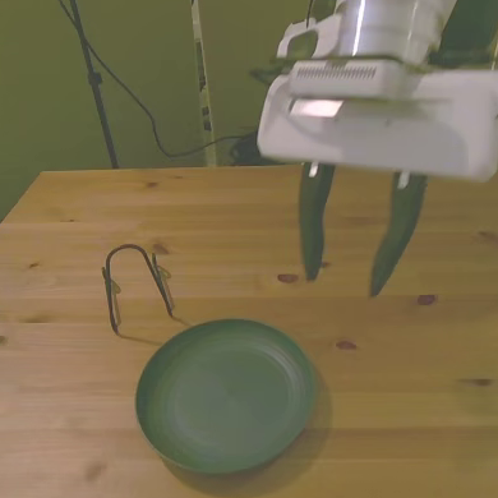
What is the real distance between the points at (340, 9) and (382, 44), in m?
0.053
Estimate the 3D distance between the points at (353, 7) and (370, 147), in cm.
10.8
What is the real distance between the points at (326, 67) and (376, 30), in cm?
5.4
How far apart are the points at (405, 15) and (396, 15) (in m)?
0.007
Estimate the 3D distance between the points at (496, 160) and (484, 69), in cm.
6.6
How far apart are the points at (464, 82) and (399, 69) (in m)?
0.051
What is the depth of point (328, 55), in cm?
39.6
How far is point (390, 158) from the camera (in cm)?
37.8
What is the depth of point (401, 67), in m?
0.382
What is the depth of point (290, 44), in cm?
42.5
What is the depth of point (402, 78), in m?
0.378
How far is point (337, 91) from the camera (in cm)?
41.1
